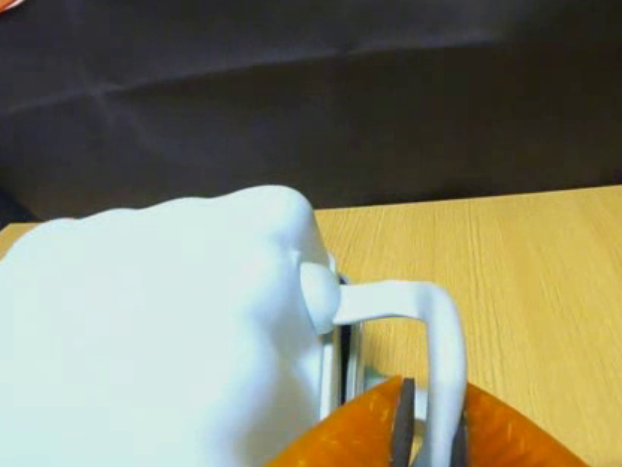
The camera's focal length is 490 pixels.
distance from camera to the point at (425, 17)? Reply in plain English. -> That's 366 mm.
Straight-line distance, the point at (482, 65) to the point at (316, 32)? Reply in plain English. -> Around 157 mm, point to point.
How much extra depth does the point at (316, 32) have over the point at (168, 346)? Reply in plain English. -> About 248 mm.
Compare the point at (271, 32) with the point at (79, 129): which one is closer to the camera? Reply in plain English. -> The point at (271, 32) is nearer.
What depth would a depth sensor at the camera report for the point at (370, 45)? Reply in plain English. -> About 394 mm.
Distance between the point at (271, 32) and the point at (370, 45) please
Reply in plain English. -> 95 mm
